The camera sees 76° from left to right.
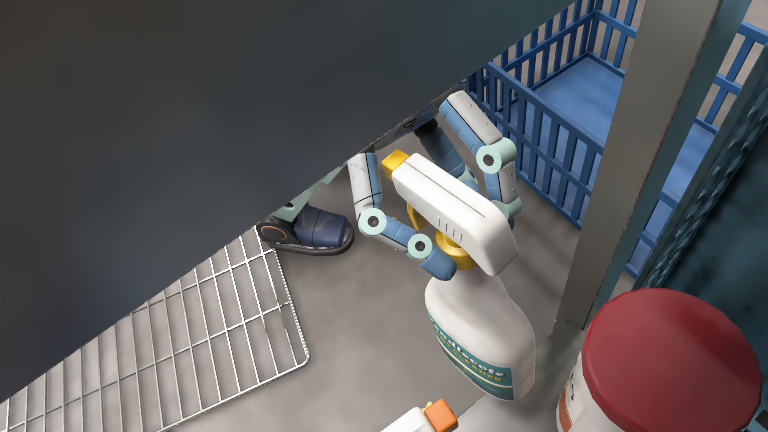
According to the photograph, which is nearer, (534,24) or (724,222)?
(534,24)

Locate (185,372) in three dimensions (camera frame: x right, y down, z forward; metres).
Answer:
(-0.306, 0.242, 0.765)

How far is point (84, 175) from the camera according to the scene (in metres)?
0.09

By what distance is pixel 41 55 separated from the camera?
0.255 feet

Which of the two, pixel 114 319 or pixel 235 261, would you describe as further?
pixel 235 261

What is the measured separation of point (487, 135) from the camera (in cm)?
29.0

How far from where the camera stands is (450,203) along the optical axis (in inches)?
11.43

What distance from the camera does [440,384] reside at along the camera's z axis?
27.04 inches

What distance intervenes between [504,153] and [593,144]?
390 mm

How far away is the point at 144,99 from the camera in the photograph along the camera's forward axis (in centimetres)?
9.2

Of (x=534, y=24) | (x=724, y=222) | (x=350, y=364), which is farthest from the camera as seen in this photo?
(x=350, y=364)

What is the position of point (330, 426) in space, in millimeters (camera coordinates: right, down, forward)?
(-74, 290, 683)

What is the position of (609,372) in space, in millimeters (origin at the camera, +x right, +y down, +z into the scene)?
(148, 103, 325)

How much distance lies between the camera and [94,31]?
0.08 metres

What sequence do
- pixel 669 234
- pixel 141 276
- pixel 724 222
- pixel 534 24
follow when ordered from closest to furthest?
pixel 141 276 → pixel 534 24 → pixel 669 234 → pixel 724 222

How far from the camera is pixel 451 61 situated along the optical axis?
139 millimetres

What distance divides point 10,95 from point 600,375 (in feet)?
1.12

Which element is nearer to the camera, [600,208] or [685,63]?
[685,63]

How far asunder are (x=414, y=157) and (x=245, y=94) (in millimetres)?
217

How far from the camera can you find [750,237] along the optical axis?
471 millimetres

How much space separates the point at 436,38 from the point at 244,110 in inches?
2.14

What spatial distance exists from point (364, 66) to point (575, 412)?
1.260ft

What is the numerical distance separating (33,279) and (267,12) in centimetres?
7.2
